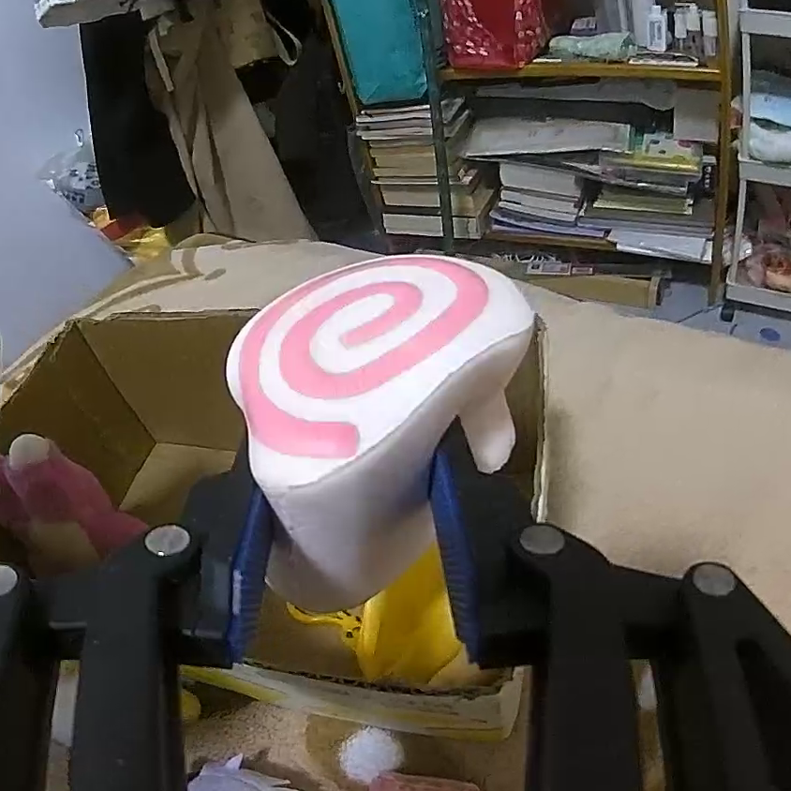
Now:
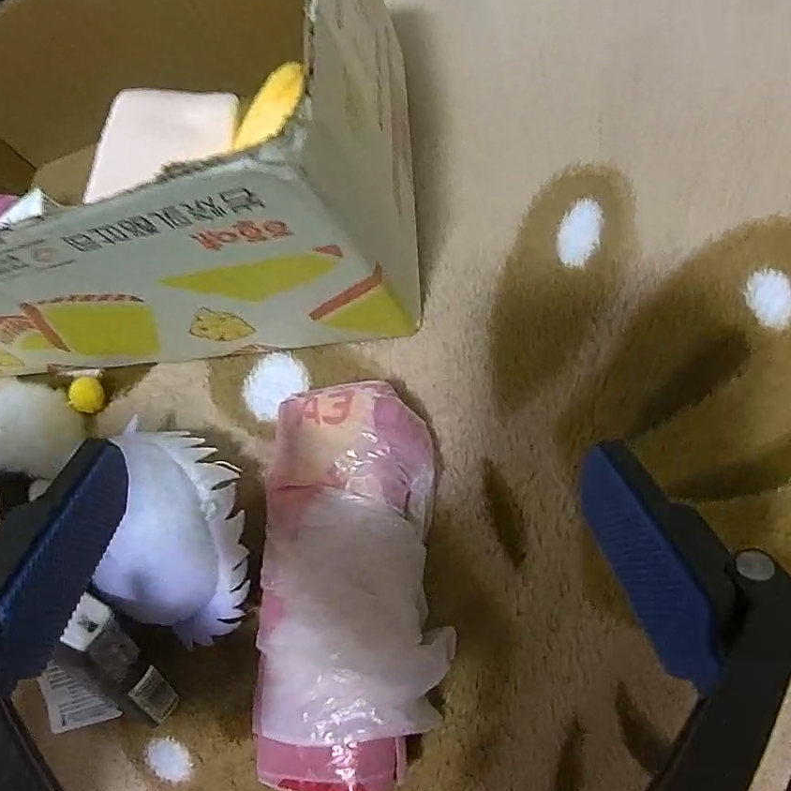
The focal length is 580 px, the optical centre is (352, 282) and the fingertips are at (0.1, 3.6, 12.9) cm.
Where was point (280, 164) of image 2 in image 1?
[486, 703]
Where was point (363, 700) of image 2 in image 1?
out of view
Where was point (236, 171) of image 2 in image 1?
[442, 700]
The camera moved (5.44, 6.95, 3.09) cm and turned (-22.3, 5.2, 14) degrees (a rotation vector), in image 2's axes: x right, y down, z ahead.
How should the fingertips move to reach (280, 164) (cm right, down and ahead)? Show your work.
In image 1: (486, 703)
Lens distortion: too large to triangulate
Depth ≈ 11.6 cm
Right of the camera = (x - centre x) × depth / focal length = (280 - 352) × 11.6 / 580 = -1.4 cm
Down from the camera = (y - centre y) × depth / focal length = (164 - 282) × 11.6 / 580 = -2.4 cm
Offset = (right, down, depth) - fingertips = (-1.4, -2.4, 11.6) - (0.1, 3.6, 12.9) = (-1.5, -6.0, -1.3) cm
Would the fingertips close on that exact spot? no
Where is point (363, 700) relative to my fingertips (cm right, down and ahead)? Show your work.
In image 1: out of view, so can't triangulate
Depth ≈ 12.9 cm
Right of the camera ≈ 0.3 cm
Down from the camera ≈ 11.5 cm
Offset = (right, down, depth) - fingertips = (0.3, 11.5, 12.9) - (0.1, 3.6, 12.9) = (0.2, 7.9, 0.0) cm
Would the fingertips close on that exact spot? no
